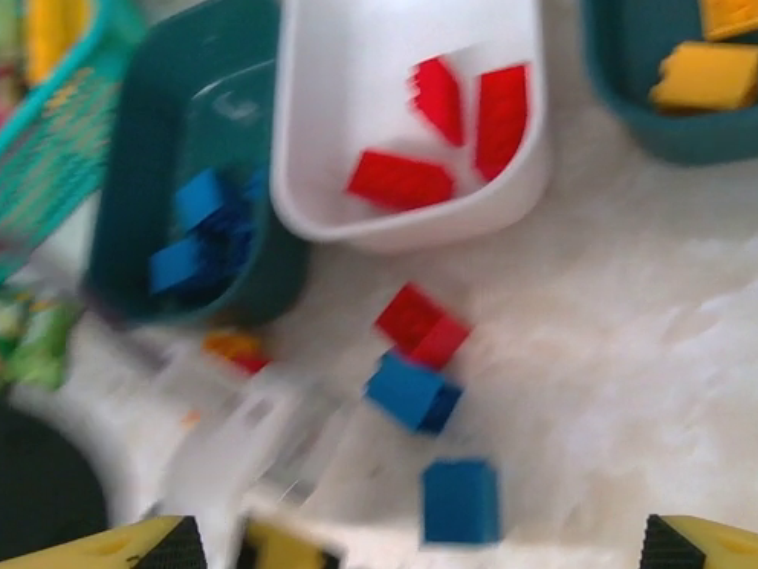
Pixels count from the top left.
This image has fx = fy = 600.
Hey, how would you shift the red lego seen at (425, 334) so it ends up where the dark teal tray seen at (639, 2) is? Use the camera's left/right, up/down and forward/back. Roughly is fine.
13 centimeters to the right, 19 centimeters up, 3 centimeters forward

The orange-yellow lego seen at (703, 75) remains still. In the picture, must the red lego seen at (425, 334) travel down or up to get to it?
up

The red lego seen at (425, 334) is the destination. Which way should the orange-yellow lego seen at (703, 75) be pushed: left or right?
left

